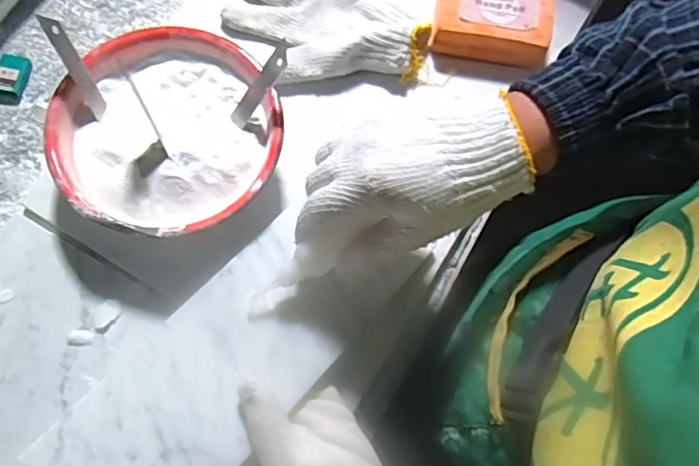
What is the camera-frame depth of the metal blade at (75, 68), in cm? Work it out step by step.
Opposite edges: (42, 15), (101, 119)
Real size across the line of sight ≈ 8.6 cm
Size in the image = √((101 - 42)² + (119 - 15)²) = 120 px
Focal length ≈ 550 px
Depth = focal length × real size / size in the image = 550 × 8.6 / 120 = 39.4 cm
